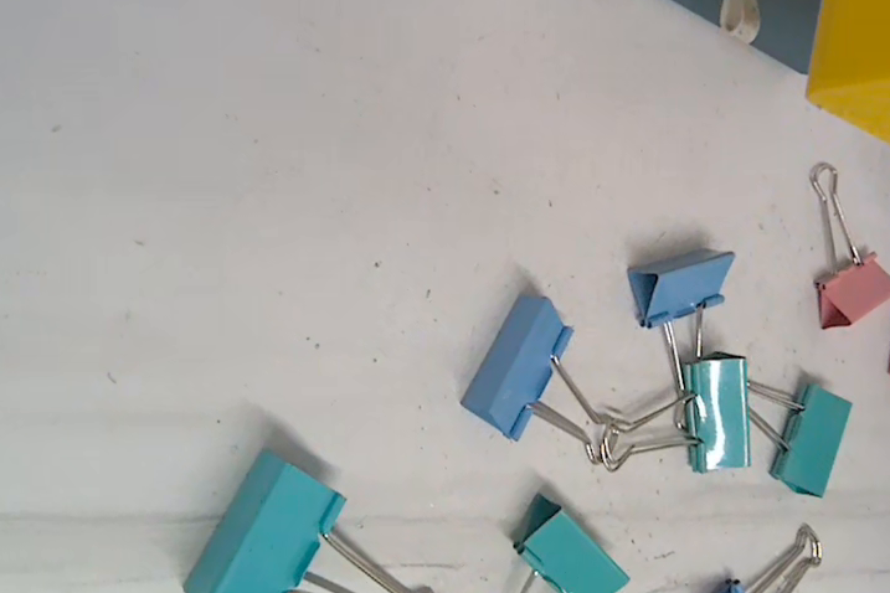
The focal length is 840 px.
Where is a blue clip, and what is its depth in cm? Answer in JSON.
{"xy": [678, 289], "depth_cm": 38.6}
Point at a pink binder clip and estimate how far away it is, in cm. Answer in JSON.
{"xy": [852, 294], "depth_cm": 46.0}
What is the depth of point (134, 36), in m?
0.27
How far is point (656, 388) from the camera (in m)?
0.40
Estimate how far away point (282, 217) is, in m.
0.30
